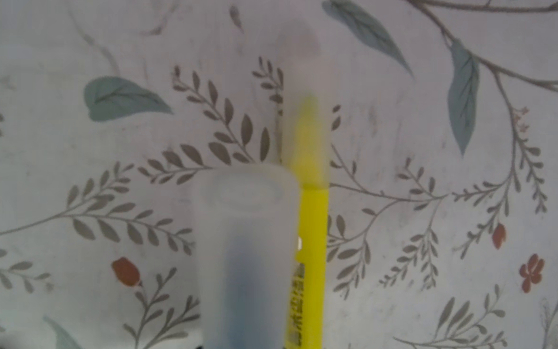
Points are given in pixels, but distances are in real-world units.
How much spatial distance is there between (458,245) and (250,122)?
10.3 cm

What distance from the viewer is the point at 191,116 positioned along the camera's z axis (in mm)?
93

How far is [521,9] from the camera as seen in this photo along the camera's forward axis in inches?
5.39

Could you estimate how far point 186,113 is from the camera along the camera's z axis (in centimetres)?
9.3

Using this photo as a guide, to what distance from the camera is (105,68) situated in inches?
3.26

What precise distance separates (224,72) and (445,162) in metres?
0.09

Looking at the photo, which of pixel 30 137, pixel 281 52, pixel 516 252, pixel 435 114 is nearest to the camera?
pixel 30 137

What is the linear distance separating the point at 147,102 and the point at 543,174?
169 mm

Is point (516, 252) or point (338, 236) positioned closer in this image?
point (338, 236)

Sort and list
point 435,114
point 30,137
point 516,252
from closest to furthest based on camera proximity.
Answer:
point 30,137 → point 435,114 → point 516,252

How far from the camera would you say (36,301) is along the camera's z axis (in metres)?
0.08

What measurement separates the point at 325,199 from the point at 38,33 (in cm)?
9.0

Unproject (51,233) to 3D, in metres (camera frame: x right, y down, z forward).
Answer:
(-0.065, 0.016, 0.083)

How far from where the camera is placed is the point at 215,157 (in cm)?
9.8

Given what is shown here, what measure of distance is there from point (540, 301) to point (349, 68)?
14.9cm

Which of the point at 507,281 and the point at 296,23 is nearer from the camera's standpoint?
the point at 296,23

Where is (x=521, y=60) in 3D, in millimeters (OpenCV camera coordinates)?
(95, -42, 141)

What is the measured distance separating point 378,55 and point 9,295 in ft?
0.44

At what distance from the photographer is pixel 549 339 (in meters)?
0.18

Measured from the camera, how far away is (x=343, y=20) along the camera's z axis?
10.8 cm

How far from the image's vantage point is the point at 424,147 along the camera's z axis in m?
0.13

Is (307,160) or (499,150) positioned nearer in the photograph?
(307,160)

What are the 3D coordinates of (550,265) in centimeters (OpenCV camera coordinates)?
(12.9, 4.1, 16.8)
